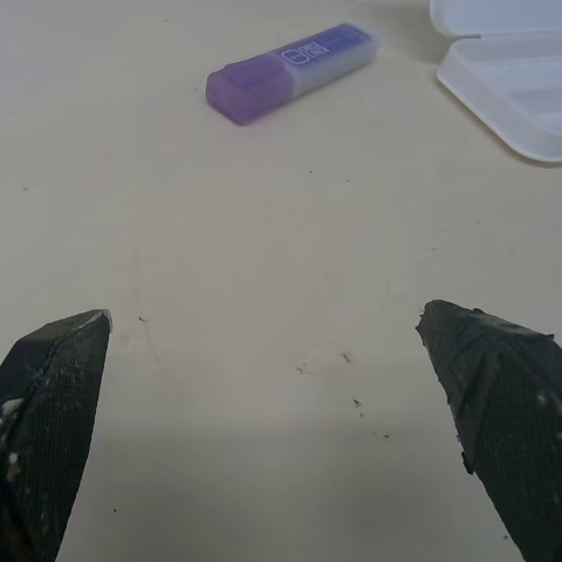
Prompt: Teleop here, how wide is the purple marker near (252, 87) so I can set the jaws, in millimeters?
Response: 26 millimeters.

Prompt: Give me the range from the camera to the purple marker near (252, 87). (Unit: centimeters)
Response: 21.1 centimeters.

